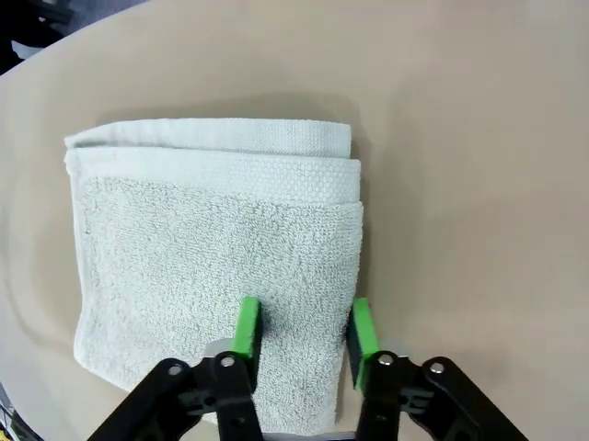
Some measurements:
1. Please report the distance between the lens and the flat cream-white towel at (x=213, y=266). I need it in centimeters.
15.2 cm
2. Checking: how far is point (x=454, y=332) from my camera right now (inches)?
5.9 in
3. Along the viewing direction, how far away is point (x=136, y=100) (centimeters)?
17.8 cm
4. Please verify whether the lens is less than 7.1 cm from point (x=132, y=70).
no
